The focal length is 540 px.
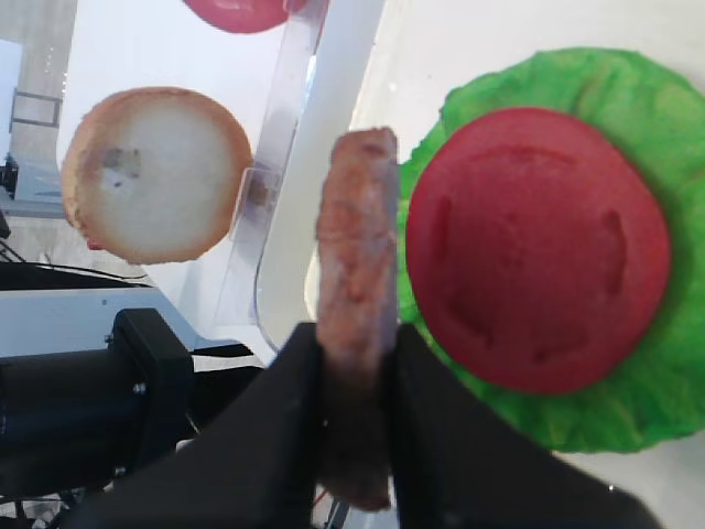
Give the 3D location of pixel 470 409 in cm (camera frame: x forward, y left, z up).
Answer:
(8.2, -1.7, -2.4)

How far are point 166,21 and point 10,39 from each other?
16.168 feet

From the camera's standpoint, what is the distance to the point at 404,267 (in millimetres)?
195

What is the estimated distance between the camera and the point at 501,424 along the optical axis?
3.06 inches

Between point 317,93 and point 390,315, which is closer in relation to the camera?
point 390,315

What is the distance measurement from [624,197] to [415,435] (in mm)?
89

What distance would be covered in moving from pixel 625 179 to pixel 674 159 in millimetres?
13

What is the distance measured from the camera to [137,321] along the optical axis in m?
0.435

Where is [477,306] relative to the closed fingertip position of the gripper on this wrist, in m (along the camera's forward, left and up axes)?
(0.043, -0.038, 0.007)

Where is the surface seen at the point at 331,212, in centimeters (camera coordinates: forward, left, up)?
(10.4, 0.5, 0.7)

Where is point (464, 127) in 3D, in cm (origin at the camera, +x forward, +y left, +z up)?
(16.9, -3.4, 3.8)

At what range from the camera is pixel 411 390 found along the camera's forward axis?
0.290 feet

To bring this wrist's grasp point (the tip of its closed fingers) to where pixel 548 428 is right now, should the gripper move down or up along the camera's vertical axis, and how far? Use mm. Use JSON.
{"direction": "down", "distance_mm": 26}

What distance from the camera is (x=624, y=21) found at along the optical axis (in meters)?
0.166

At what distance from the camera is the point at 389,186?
0.352 ft

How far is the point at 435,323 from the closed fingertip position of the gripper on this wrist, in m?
0.062

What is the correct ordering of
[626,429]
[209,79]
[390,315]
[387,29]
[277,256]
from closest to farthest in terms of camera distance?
[390,315] → [626,429] → [387,29] → [277,256] → [209,79]

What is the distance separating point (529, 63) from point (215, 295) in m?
0.261

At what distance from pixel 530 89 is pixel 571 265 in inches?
2.25

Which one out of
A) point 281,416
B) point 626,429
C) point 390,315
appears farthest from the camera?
point 626,429

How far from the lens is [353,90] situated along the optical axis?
0.834 ft

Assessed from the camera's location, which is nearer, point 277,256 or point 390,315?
point 390,315

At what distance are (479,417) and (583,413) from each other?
0.267ft

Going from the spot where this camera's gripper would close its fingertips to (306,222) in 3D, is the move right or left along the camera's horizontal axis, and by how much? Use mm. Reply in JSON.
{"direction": "left", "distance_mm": 24}

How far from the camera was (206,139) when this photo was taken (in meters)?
0.281

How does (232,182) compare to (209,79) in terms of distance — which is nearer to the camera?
(232,182)

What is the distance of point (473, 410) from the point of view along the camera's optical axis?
8.2 centimetres
